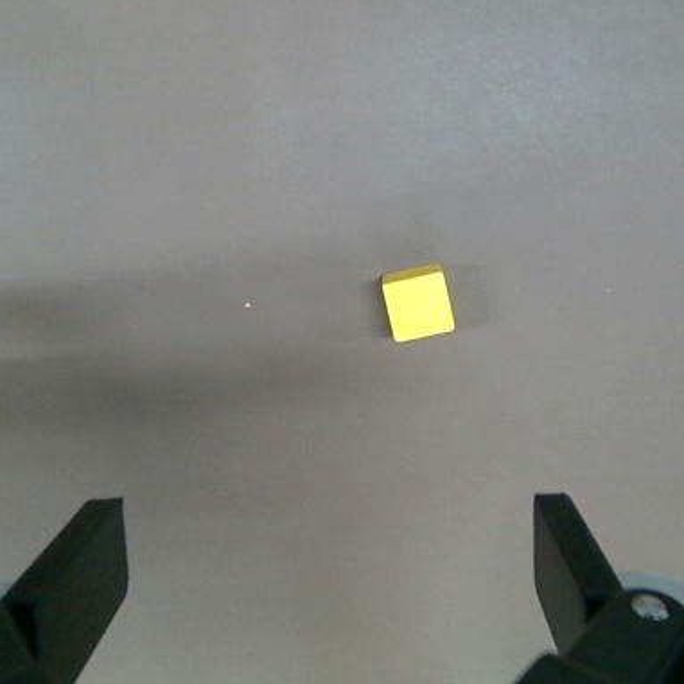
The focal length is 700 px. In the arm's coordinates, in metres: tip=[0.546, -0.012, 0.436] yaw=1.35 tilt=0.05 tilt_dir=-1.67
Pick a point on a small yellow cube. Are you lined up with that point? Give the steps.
Small yellow cube: pixel (417, 304)
Where the gripper would land: (386, 263)
Gap right in the picture ≈ 0.025 m
Gap up in the picture ≈ -0.026 m
Picture right, in the arm's axes = (cos(yaw), sin(yaw)) = (cos(1.35), sin(1.35)) = (0.219, 0.976)
Picture up, in the arm's axes = (-sin(yaw), cos(yaw)) = (-0.976, 0.219)
Move = gap right × picture right + gap up × picture up = 0.025 × (0.219, 0.976) + (-0.026) × (-0.976, 0.219) = (0.031, 0.019) m
New position = tip + move = (0.546, -0.012) + (0.031, 0.019) = (0.577, 0.007) m
Length of the move = √(0.031² + 0.019²) = 0.036 m
Lined up (within 0.02 m)? 0.036 ≥ 0.02, so no
